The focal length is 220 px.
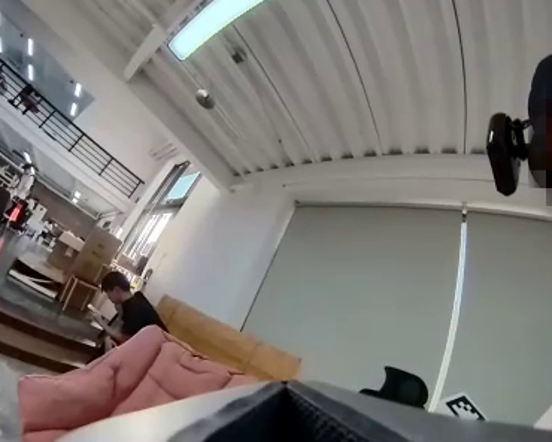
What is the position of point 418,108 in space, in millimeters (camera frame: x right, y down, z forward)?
(1048, -894, 1500)

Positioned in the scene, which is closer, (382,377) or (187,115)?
(382,377)

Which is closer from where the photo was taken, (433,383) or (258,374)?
(433,383)

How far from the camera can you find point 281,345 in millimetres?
1600

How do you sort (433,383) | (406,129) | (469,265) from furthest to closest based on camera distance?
1. (406,129)
2. (469,265)
3. (433,383)

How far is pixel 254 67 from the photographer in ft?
5.906

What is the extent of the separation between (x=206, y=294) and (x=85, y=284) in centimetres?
142.5

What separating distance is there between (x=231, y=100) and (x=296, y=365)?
95.37 inches

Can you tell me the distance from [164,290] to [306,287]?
1.904 m

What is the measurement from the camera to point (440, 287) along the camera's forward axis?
1.308 metres

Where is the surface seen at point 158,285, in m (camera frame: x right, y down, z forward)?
(-1.611, 0.833, 2.765)

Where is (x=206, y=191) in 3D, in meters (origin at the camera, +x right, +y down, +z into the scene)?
(-1.158, -0.510, 3.747)

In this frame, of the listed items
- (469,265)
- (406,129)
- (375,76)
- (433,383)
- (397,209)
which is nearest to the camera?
(433,383)

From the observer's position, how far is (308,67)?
1.639 metres

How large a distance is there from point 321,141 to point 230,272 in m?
1.609

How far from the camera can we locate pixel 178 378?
77.5 cm

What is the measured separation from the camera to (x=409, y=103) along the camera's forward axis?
1.514 meters

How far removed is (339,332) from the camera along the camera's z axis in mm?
1459

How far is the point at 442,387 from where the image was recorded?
0.901 meters

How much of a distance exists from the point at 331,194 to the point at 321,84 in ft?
3.461

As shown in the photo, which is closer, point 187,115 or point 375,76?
point 375,76

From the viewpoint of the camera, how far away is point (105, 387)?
58.2cm

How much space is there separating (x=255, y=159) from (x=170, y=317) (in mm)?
2109
